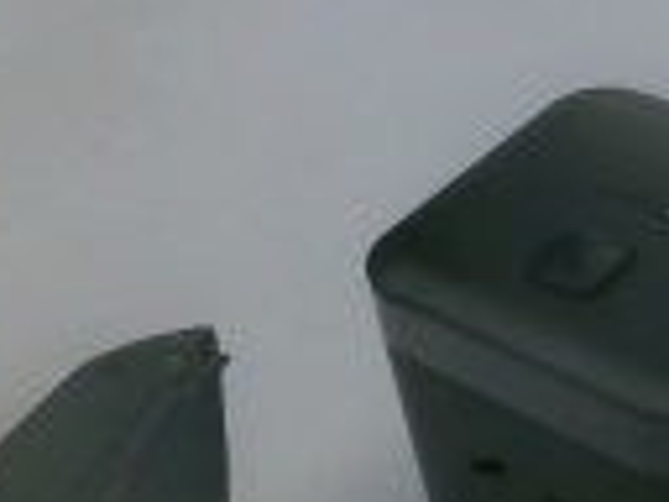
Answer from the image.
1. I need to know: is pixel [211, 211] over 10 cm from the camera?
Yes.
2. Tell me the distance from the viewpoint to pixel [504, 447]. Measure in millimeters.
156 mm.
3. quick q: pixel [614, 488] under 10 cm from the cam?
No.
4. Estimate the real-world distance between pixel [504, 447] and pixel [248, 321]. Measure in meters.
0.102 m.
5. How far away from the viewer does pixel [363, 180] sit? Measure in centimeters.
28.0 cm.
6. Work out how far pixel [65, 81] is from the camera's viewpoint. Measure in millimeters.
355 mm.
